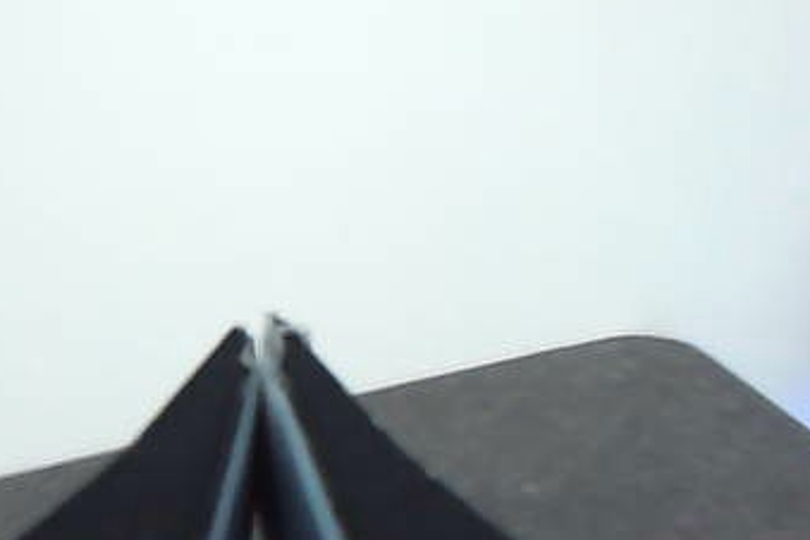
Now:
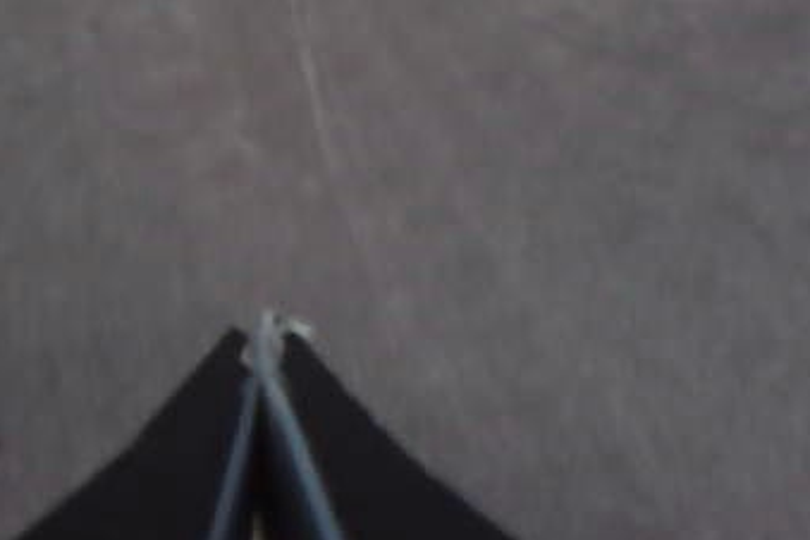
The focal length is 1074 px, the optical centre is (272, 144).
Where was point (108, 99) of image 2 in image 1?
out of view
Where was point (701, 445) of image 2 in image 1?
out of view
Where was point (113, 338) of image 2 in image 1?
out of view
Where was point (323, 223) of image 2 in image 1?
out of view
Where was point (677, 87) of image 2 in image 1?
out of view
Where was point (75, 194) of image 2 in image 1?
out of view
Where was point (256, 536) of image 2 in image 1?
on the gripper
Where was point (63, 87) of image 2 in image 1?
out of view
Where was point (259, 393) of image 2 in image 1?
on the gripper
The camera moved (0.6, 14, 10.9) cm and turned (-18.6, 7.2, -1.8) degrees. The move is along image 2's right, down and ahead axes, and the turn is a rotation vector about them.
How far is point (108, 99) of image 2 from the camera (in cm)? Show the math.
Same point in image 1: out of view, so can't triangulate
Depth ≈ 43.4 cm
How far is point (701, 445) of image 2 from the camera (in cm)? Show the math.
Same point in image 1: out of view, so can't triangulate
Depth ≈ 26.9 cm
